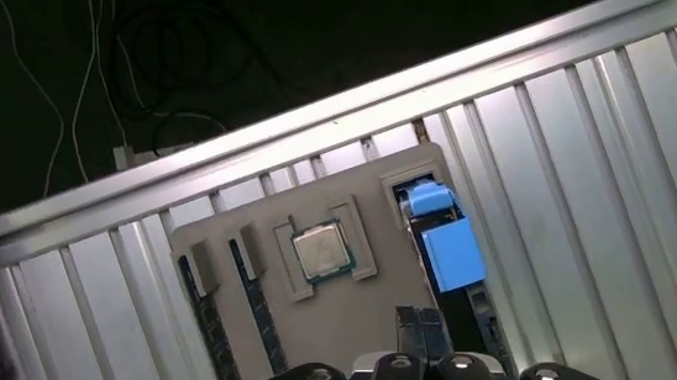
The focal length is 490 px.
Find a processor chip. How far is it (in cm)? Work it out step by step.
Location: (321, 248)
Endpoints: (314, 227), (330, 275)
Size in the image = √((330 − 314)² + (275 − 227)²) = 51 px
Real size ≈ 3.5 cm
Distance = focal length × real size / size in the image = 490 × 3.5 / 51 = 33.6 cm
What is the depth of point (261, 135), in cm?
36.0
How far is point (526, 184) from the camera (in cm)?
36.0
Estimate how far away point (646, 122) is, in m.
0.360
